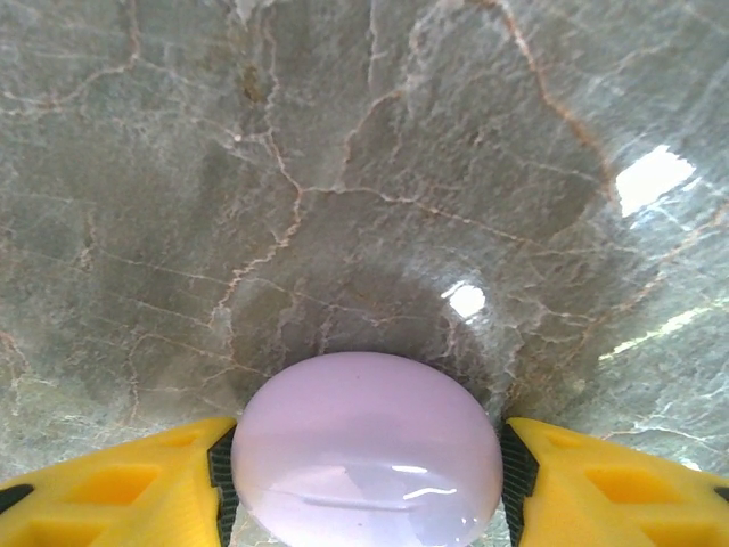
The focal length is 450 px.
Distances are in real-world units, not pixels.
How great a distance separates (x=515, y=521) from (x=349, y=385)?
0.139 ft

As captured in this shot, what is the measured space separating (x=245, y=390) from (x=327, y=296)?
0.031 m

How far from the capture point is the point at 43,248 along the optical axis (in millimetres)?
75

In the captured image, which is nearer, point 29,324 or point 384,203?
point 384,203

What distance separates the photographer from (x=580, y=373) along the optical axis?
81 mm

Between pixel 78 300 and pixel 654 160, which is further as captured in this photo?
pixel 78 300

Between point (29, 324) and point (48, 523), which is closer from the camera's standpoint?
point (48, 523)

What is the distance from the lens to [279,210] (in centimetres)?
6.7

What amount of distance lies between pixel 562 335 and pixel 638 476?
24mm

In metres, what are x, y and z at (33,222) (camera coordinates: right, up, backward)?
(-0.055, 0.008, -0.072)

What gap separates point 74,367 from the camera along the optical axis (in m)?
0.091

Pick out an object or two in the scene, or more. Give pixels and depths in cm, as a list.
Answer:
- round pale purple charging case [367, 450]: 7.1 cm

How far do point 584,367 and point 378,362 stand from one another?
0.122 feet

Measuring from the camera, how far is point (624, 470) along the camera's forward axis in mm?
69

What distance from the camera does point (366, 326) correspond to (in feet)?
0.257

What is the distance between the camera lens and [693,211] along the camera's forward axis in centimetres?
6.2

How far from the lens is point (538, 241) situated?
0.066 meters

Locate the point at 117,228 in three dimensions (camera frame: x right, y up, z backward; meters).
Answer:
(-0.040, 0.007, -0.071)
